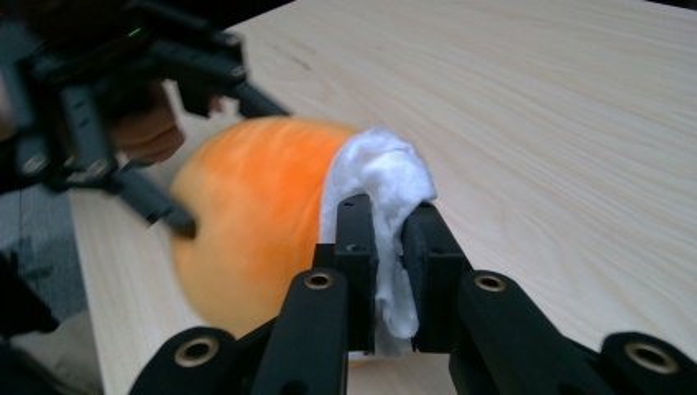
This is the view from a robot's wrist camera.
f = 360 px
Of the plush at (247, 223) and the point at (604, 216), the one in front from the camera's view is the plush at (247, 223).
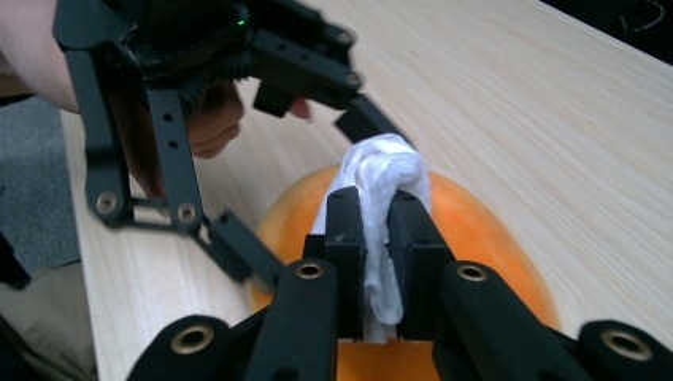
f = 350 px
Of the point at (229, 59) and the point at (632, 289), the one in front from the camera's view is the point at (229, 59).
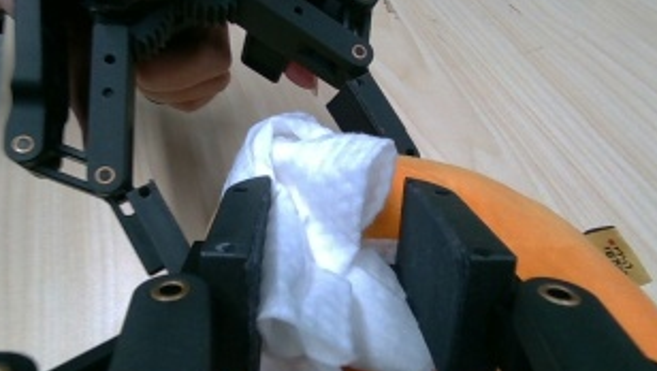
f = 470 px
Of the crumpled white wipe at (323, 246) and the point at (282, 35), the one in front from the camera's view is the crumpled white wipe at (323, 246).
